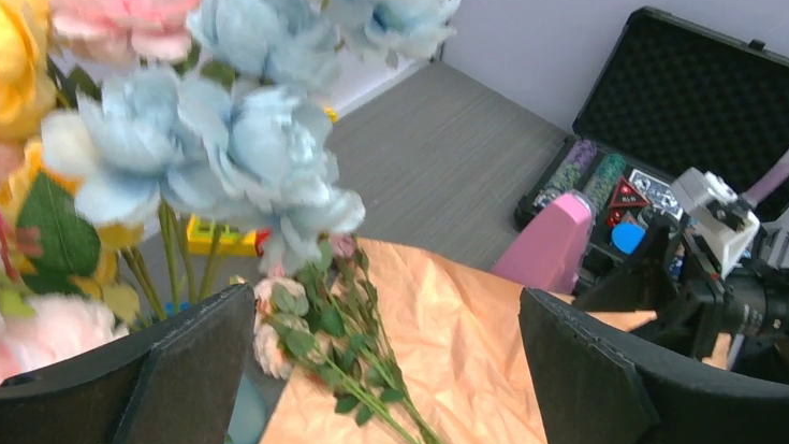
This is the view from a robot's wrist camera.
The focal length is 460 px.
Camera depth of the pale rose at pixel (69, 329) relative to the vase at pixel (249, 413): closer.
Along the image's vertical axis, the pale rose is displaced from the vase in this direction: up.
Best lateral move for the gripper to line up with the pale rose: left.
